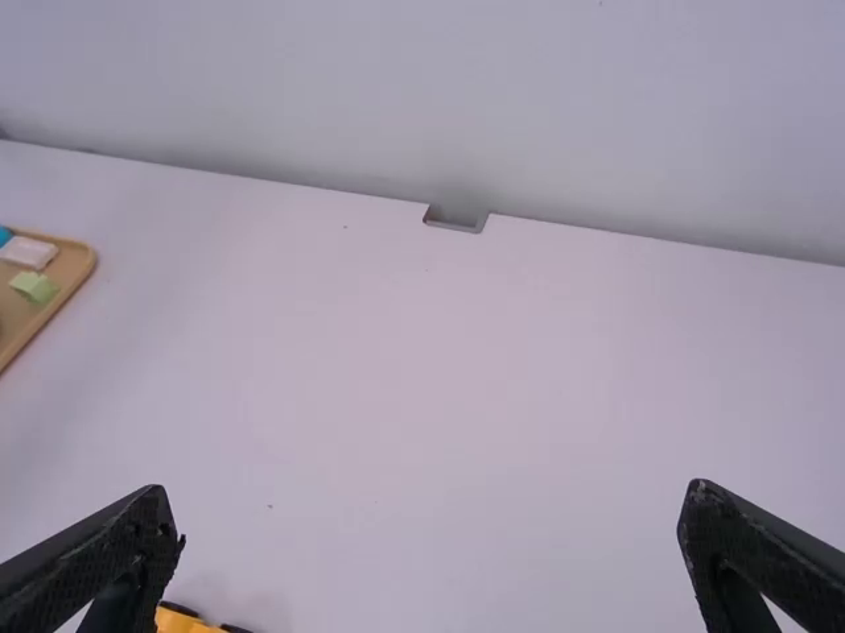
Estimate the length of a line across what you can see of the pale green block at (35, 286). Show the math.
True span ≈ 3.9 cm
Edges: (19, 274), (50, 298)
Span in pixels = √((50 - 19)² + (298 - 274)²) = 39 px
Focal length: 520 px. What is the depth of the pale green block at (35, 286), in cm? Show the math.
Depth = focal length × true span / span in pixels = 520 × 3.9 / 39 = 52.0 cm
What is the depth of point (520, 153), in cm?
49.7
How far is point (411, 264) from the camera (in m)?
0.508
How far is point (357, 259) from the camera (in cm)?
52.1
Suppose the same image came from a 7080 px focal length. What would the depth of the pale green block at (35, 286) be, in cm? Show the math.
Depth = focal length × true span / span in pixels = 7080 × 3.9 / 39 = 708.0 cm
